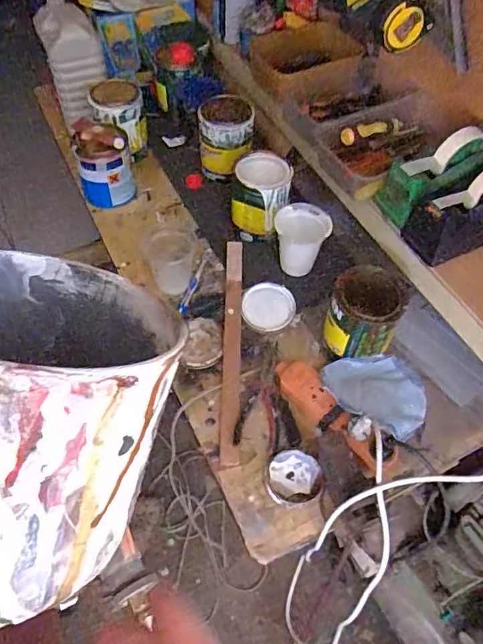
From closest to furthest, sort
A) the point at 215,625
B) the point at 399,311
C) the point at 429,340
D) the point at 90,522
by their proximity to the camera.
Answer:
1. the point at 90,522
2. the point at 399,311
3. the point at 429,340
4. the point at 215,625

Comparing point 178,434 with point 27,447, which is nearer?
point 27,447

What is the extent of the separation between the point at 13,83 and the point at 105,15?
25.4 cm

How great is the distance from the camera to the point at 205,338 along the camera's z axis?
824 millimetres

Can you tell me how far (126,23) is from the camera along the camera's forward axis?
115.0cm

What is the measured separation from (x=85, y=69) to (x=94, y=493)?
1068mm

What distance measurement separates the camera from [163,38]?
1.178 metres

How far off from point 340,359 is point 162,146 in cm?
63.9

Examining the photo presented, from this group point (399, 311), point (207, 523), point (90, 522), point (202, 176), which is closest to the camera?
point (90, 522)

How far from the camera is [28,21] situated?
1.048 meters

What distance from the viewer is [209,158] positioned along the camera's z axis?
984mm

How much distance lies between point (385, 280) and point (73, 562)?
0.661 meters

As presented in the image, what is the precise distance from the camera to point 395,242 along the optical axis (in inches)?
31.12

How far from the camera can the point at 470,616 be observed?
911 millimetres

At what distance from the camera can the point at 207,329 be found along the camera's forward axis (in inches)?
32.87

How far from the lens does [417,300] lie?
2.781ft

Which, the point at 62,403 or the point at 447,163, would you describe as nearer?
the point at 62,403

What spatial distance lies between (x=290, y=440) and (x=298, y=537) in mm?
128

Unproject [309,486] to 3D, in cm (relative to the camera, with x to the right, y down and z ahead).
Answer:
(9.2, 22.3, 69.4)

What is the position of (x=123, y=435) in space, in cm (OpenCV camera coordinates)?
(-3.0, 2.8, 12.8)

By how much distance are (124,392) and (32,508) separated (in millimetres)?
35

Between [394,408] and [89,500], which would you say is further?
[394,408]

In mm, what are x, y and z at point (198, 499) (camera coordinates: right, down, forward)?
(-113, 464, 1336)
